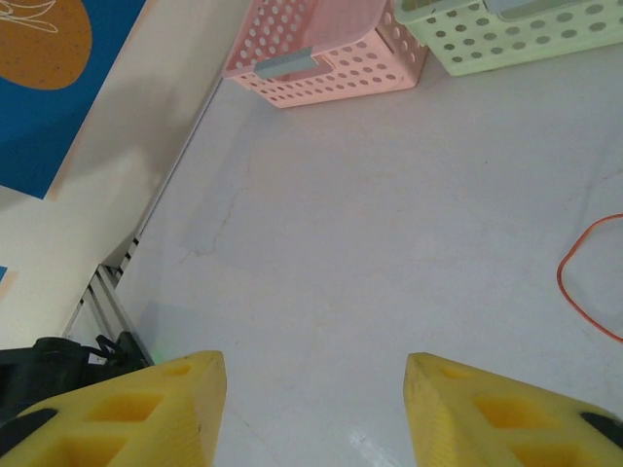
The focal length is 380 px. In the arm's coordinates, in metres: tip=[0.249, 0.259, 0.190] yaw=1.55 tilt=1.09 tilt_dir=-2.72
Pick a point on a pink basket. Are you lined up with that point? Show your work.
Pink basket: pixel (302, 53)
Where the gripper would land if it went straight down: (509, 402)
Offset right in the image ≈ -0.088 m
Offset up in the image ≈ 0.275 m
Image right, in the arm's axes = (cos(yaw), sin(yaw)) = (cos(1.55), sin(1.55)) = (0.021, 1.000)
Image up, in the arm's axes = (-sin(yaw), cos(yaw)) = (-1.000, 0.021)
Move = offset right · image right + offset up · image up = -0.088 · (0.021, 1.000) + 0.275 · (-1.000, 0.021) = (-0.277, -0.082) m
Target = tip + move = (0.249, 0.259) + (-0.277, -0.082) = (-0.028, 0.177) m
Length of the move = √((-0.277)² + (-0.082)²) = 0.289 m
Lined up (within 0.02 m)? 0.289 ≥ 0.02, so no
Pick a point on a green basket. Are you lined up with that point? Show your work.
Green basket: pixel (472, 39)
Where the gripper would land if it went straight down: (509, 402)
Offset right in the image ≈ 0.036 m (measured parallel to the ground, though from here the point appears left of the landing spot)
Offset up in the image ≈ 0.232 m
Image right, in the arm's axes = (cos(yaw), sin(yaw)) = (cos(1.55), sin(1.55)) = (0.021, 1.000)
Image up, in the arm's axes = (-sin(yaw), cos(yaw)) = (-1.000, 0.021)
Move = offset right · image right + offset up · image up = 0.036 · (0.021, 1.000) + 0.232 · (-1.000, 0.021) = (-0.231, 0.041) m
Target = tip + move = (0.249, 0.259) + (-0.231, 0.041) = (0.018, 0.300) m
Length of the move = √((-0.231)² + 0.041²) = 0.235 m
Lined up (within 0.02 m)? 0.235 ≥ 0.02, so no
